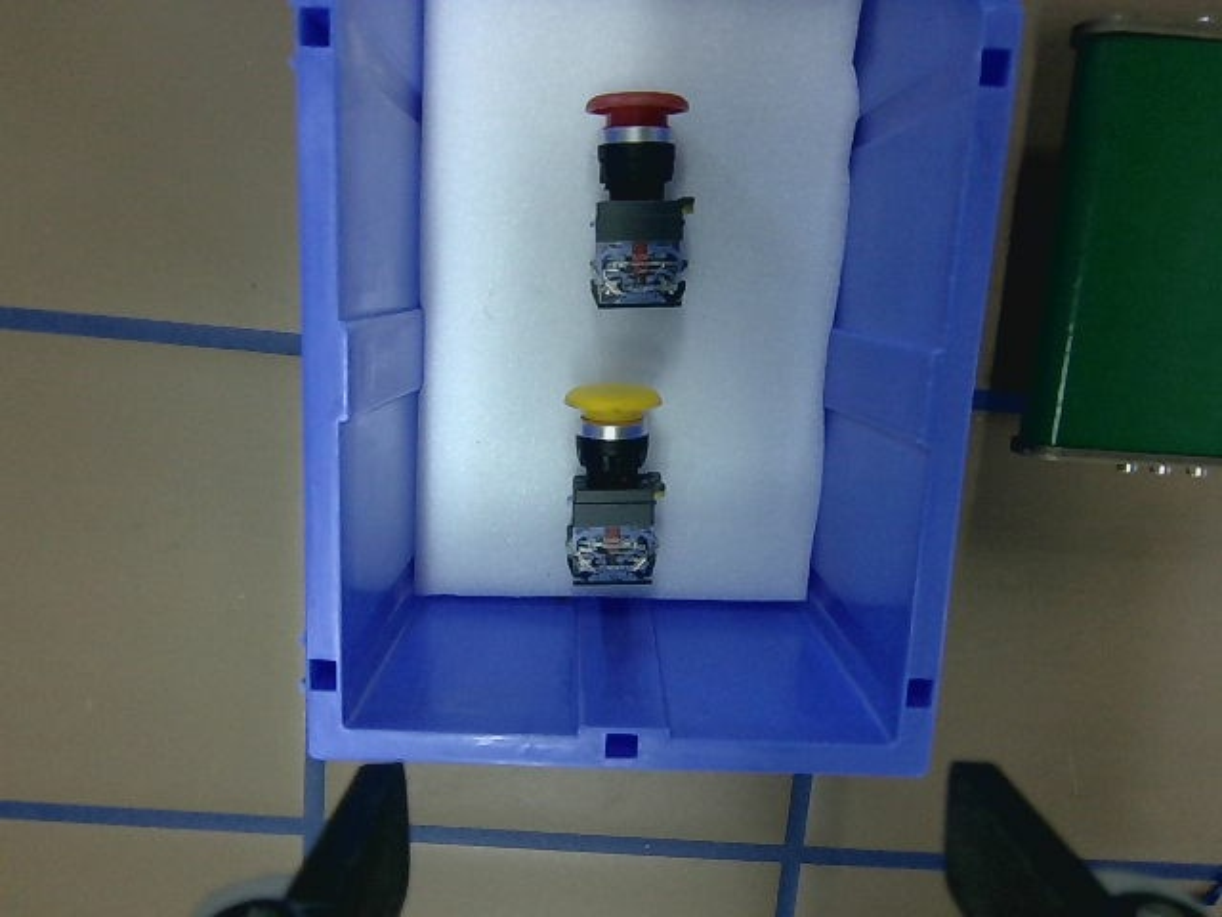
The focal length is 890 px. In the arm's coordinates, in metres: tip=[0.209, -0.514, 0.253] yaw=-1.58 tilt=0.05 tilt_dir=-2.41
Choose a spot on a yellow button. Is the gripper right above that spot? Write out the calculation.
Yellow button: at (615, 488)
Going straight down, the gripper lands at: (635, 535)
Error right in the image ≈ -0.007 m
Error up in the image ≈ 0.019 m
Image right, in the arm's axes = (cos(yaw), sin(yaw)) = (cos(-1.58), sin(-1.58)) = (-0.009, -1.000)
Image up, in the arm's axes = (-sin(yaw), cos(yaw)) = (1.000, -0.009)
Move = error right × image right + error up × image up = -0.007 × (-0.009, -1.000) + 0.019 × (1.000, -0.009) = (0.019, 0.007) m
New position = tip + move = (0.209, -0.514) + (0.019, 0.007) = (0.228, -0.507) m
Distance to move = √(0.019² + 0.007²) = 0.02025 m
Lined up (within 0.02 m)? 0.02025 ≥ 0.02, so no
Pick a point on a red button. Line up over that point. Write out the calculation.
Red button: at (634, 201)
Going straight down, the gripper lands at: (635, 535)
Error right in the image ≈ 0.002 m
Error up in the image ≈ 0.127 m
Image right, in the arm's axes = (cos(yaw), sin(yaw)) = (cos(-1.58), sin(-1.58)) = (-0.009, -1.000)
Image up, in the arm's axes = (-sin(yaw), cos(yaw)) = (1.000, -0.009)
Move = error right × image right + error up × image up = 0.002 × (-0.009, -1.000) + 0.127 × (1.000, -0.009) = (0.127, -0.003) m
New position = tip + move = (0.209, -0.514) + (0.127, -0.003) = (0.336, -0.517) m
Distance to move = √(0.127² + (-0.003)²) = 0.127 m
Already lined up (within 0.02 m)? 0.127 ≥ 0.02, so no
